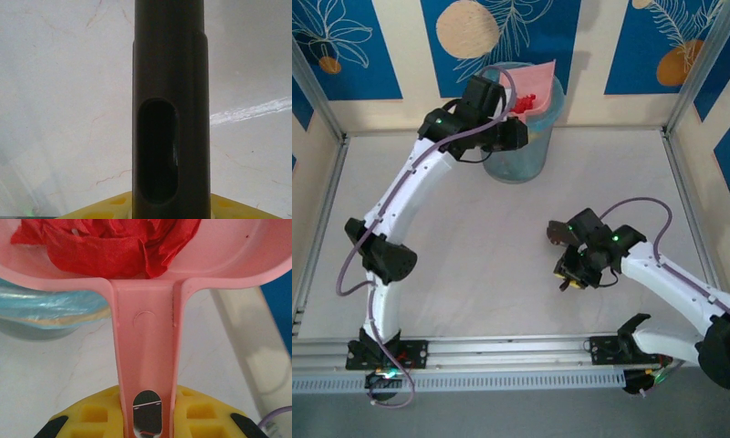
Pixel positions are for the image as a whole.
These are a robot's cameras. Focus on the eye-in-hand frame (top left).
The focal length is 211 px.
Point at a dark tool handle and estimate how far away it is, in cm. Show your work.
Pixel: (171, 69)
Endpoints: (132, 128), (209, 128)
Span in pixels = 209 - 132 = 77 px
Physical span ≈ 2.2 cm
Depth = focal length × physical span / span in pixels = 211 × 2.2 / 77 = 6.0 cm
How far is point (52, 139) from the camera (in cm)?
25.8
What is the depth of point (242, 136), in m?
0.16
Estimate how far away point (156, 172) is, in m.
0.06
